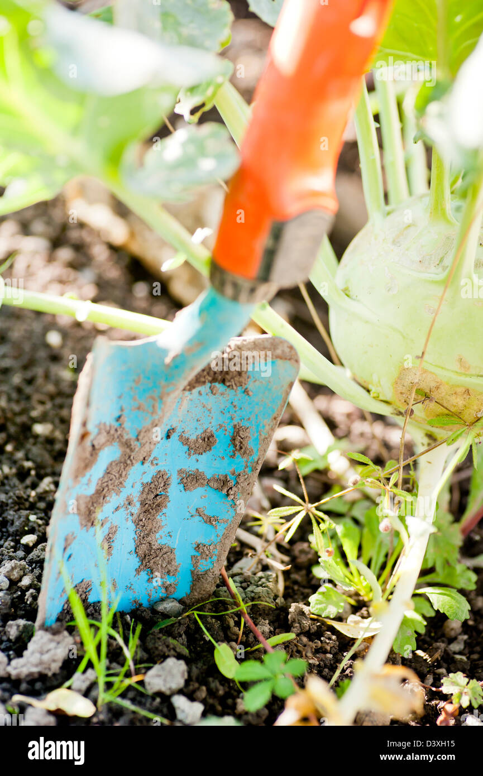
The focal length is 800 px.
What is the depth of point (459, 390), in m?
0.505
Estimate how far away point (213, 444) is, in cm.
52.4
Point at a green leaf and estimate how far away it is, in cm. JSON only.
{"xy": [182, 163], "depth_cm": 35.5}
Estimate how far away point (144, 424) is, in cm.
45.9
